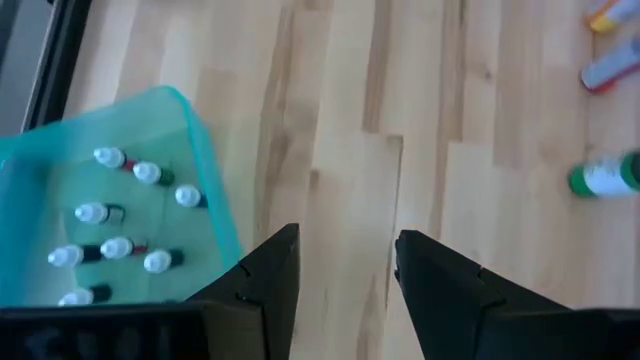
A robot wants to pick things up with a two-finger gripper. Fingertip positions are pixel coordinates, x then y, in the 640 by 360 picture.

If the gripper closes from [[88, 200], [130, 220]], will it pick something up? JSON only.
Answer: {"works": true}

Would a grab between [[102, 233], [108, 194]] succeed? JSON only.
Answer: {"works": true}

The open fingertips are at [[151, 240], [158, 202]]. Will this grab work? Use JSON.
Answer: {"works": false, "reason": "misses"}

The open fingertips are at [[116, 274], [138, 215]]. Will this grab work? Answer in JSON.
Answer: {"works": true}

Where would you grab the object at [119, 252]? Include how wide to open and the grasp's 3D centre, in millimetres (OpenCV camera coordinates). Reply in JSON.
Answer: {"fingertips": [[131, 218], [133, 276]], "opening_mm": 55, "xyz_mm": [-182, 61, 308]}

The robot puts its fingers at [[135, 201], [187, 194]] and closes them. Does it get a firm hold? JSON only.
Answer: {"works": false, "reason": "slips"}

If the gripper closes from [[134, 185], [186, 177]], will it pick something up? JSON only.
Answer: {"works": true}

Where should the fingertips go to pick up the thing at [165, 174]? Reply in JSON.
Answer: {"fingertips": [[152, 196], [167, 157]]}

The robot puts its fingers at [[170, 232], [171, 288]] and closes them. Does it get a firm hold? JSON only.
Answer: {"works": true}

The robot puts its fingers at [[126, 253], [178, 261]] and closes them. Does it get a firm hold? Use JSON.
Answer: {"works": false, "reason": "blocked"}

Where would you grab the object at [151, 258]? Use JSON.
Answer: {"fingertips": [[168, 235], [172, 285]]}

